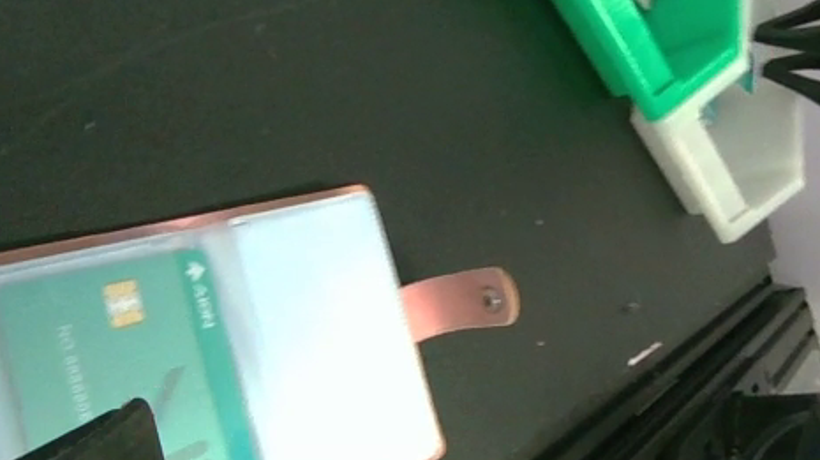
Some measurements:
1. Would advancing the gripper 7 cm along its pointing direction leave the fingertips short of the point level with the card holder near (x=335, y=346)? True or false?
true
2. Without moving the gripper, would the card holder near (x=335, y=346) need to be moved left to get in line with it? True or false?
false
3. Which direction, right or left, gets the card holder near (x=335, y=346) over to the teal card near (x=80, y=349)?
left
